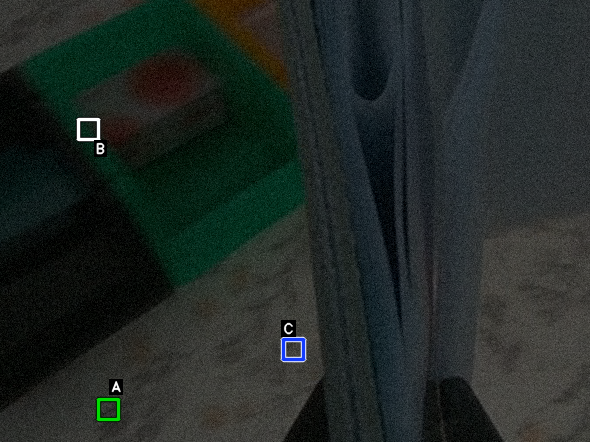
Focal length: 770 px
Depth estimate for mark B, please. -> 48 cm.
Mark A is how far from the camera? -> 47 cm.
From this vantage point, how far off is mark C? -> 48 cm.
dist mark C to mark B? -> 18 cm.
